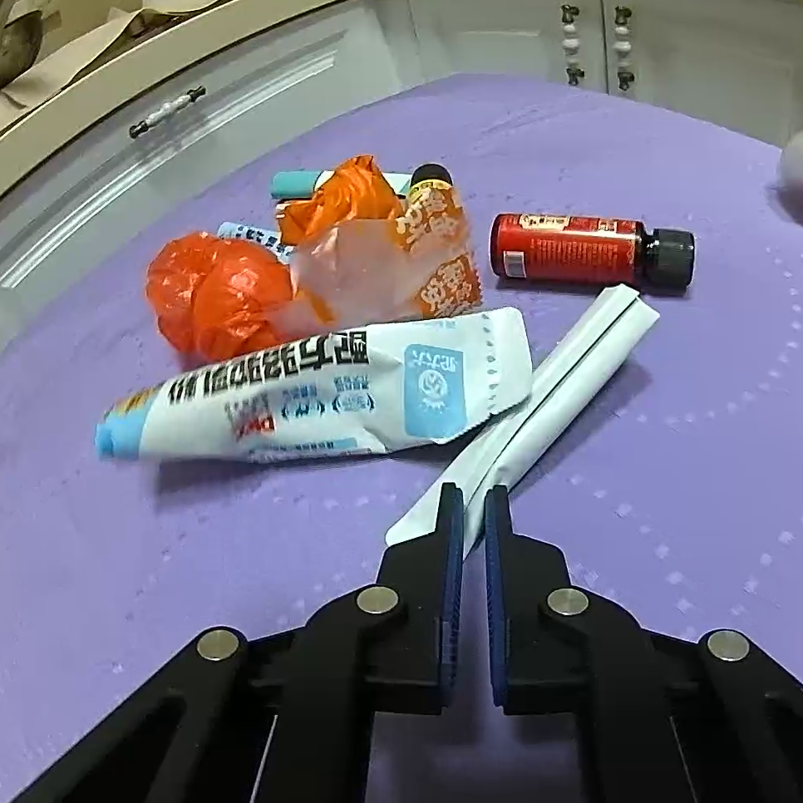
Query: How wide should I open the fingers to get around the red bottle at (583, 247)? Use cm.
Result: Approximately 2.3 cm
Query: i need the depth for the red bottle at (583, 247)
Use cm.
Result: Approximately 17.0 cm
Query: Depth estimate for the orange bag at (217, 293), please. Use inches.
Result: Approximately 6.0 in
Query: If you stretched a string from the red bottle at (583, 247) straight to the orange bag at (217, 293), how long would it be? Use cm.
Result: Approximately 12.4 cm
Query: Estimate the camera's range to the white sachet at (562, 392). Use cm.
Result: Approximately 13.7 cm
